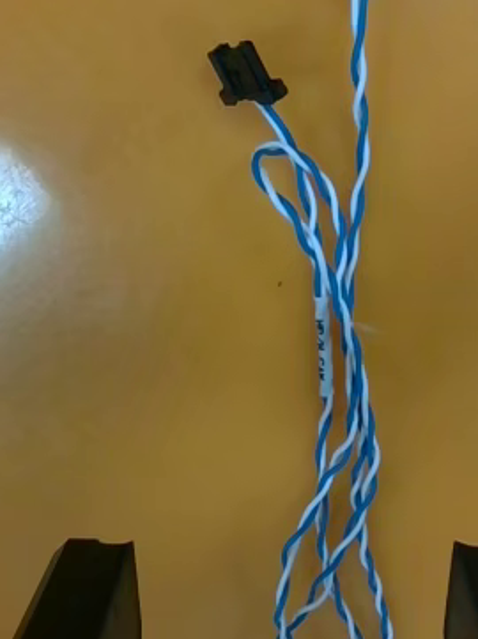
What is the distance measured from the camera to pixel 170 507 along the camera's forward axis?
0.157m

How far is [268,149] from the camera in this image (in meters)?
0.122

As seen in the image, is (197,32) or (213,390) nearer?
(197,32)

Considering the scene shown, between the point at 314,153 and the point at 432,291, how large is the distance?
1.37 inches

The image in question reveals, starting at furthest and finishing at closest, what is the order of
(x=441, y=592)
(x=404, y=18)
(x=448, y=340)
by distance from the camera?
1. (x=441, y=592)
2. (x=448, y=340)
3. (x=404, y=18)

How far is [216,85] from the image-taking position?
12.1 cm

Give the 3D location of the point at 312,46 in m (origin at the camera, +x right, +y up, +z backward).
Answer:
(0.013, 0.048, -0.117)

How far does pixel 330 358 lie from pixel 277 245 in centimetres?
2.5

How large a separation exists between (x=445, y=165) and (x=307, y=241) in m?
0.029

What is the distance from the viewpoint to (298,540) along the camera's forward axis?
0.150m

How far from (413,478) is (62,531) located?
0.253 feet

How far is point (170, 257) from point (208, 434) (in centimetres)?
3.9

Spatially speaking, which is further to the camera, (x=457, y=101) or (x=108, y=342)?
(x=108, y=342)

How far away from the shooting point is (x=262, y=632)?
167 millimetres

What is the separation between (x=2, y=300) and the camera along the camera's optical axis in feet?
0.470

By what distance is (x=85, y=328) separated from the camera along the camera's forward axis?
0.143m

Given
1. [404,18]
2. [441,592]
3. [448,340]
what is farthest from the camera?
[441,592]

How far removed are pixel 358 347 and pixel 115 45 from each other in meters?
0.070

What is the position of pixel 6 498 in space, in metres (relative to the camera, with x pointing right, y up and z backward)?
(-0.050, -0.038, -0.162)

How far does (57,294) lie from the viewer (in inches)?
5.56

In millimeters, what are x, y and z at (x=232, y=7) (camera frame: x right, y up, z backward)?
(-1, 54, -116)

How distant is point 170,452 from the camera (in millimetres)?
152

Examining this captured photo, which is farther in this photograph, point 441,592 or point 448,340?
point 441,592
